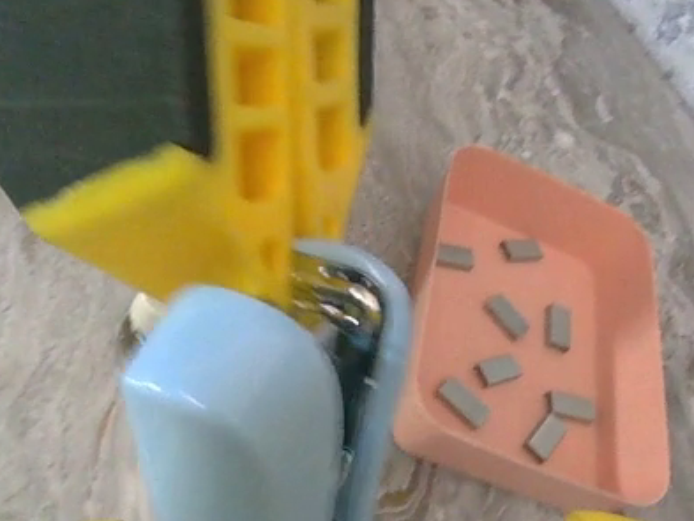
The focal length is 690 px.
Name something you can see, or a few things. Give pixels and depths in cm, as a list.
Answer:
- orange tray [603,262]: 42.4 cm
- stapler [242,465]: 8.0 cm
- staples [505,317]: 38.1 cm

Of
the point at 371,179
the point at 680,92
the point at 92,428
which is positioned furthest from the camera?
the point at 680,92

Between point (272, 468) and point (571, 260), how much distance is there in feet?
1.254

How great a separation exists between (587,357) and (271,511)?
340mm

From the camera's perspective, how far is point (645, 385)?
350 mm

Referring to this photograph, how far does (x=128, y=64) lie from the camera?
0.084 metres

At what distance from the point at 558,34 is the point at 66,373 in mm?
491

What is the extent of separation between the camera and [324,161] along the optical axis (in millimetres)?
118

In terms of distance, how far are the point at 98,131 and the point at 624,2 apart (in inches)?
27.08

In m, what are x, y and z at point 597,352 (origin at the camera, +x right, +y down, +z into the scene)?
(0.143, 0.053, 0.394)

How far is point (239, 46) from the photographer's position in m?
0.090

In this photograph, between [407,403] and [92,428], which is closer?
[92,428]

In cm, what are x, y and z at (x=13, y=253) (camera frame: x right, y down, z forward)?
(-14.7, -0.3, 30.2)

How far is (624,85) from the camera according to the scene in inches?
23.05

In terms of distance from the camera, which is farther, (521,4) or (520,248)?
(521,4)

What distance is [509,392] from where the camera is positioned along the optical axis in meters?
0.358

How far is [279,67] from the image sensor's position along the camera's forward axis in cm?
9.8

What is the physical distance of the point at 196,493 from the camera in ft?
0.276
